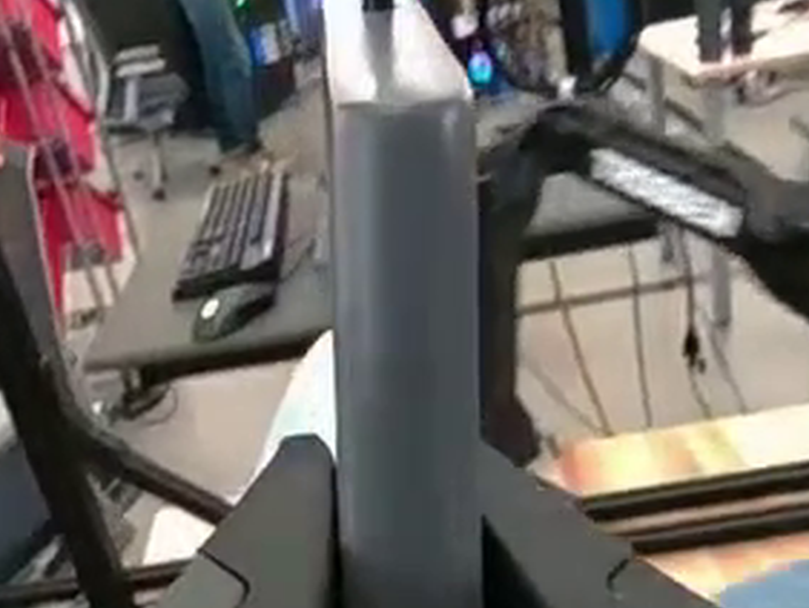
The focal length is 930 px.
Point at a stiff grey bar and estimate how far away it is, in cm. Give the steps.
Location: (417, 248)
Edges: (338, 402), (478, 398)
Size in pixels = √((478 - 338)² + (402 - 398)²) = 140 px
Actual size ≈ 1.2 cm
Distance = focal length · actual size / size in pixels = 930 · 1.2 / 140 = 8.0 cm
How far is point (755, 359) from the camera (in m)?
2.47
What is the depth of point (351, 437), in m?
0.08
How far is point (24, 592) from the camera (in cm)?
93.7
